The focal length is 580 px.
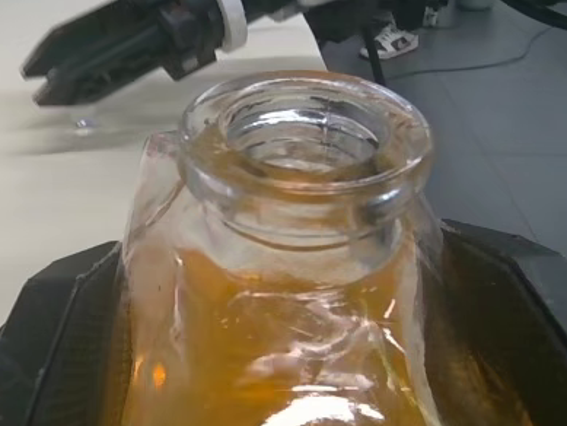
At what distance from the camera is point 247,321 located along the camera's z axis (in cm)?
7.6

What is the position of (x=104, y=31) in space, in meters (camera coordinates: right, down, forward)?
(-0.095, -0.096, 0.292)

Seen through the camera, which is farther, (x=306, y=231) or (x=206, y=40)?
(x=206, y=40)

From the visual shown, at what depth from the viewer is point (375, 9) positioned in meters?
0.343

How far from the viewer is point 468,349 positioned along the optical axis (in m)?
0.081

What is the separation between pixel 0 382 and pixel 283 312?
0.116ft

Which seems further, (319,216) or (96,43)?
(96,43)

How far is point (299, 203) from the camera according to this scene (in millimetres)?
77

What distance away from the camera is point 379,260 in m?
0.081

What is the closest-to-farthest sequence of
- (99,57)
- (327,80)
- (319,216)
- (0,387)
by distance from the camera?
(0,387)
(319,216)
(327,80)
(99,57)

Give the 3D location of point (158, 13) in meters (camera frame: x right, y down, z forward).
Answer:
(-0.064, -0.102, 0.284)

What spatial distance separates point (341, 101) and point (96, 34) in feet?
0.775

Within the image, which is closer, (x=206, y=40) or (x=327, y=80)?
(x=327, y=80)

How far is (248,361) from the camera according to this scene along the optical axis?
0.073 metres

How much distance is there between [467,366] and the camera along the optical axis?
79 millimetres

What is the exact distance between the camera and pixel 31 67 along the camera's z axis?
311mm

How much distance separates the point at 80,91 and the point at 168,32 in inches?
2.22

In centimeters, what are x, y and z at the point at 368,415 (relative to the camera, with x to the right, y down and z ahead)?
(1.0, 2.4, 7.0)

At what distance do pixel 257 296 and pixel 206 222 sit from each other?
0.014 meters

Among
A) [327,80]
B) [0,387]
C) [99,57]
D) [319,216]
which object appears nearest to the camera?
[0,387]

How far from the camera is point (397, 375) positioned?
0.073 metres

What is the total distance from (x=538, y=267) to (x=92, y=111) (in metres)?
0.314

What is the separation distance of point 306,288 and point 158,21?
0.796 feet
